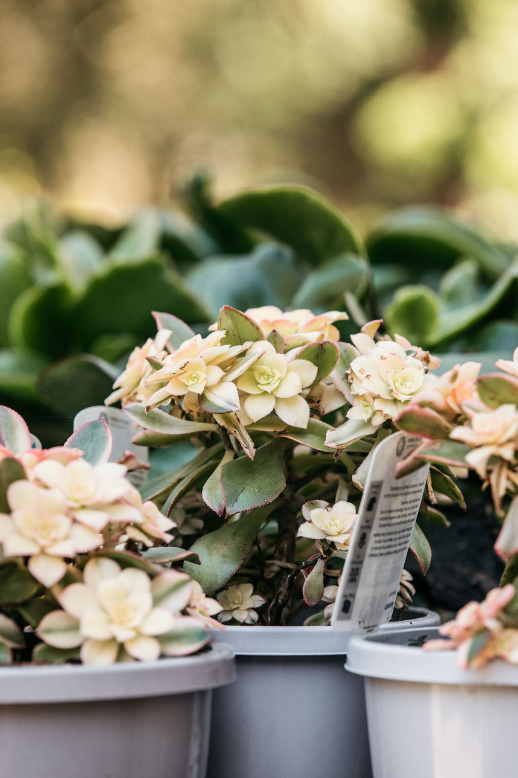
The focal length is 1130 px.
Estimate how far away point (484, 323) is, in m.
0.807
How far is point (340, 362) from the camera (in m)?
0.567
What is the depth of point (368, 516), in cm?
50.4
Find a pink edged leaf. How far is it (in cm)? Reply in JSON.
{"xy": [225, 549], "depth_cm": 55.5}
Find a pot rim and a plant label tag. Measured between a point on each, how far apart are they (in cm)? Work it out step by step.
Pot rim: at (307, 637), depth ~ 51.8 cm
Plant label tag: at (379, 539), depth ~ 51.6 cm
Offset across the image ~ 5.6 cm
Depth offset = 51.8 - 51.6 = 0.2 cm
Straight-line distance = sqrt(offset across the image**2 + depth offset**2) = sqrt(5.6**2 + 0.2**2) = 5.6 cm
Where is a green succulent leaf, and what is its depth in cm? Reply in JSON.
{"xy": [295, 221], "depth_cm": 84.6}
